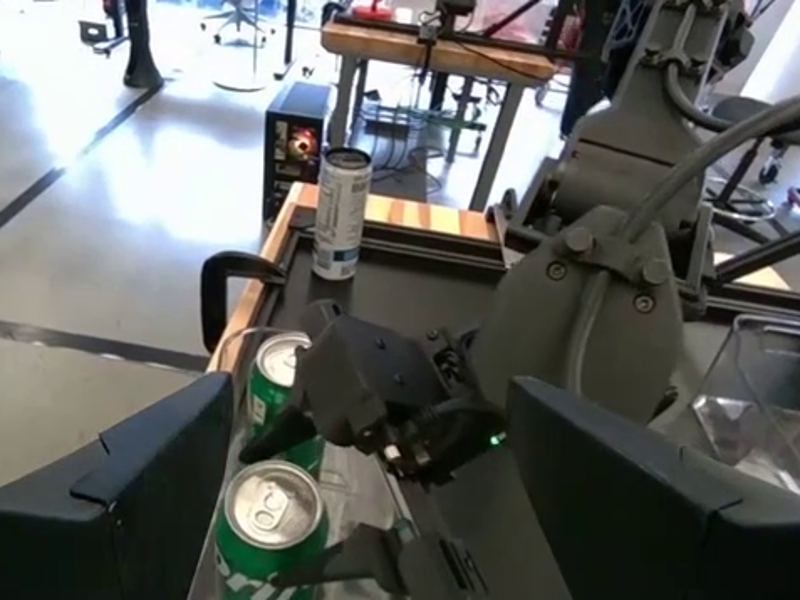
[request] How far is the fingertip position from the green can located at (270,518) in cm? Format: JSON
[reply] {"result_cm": 21.0}
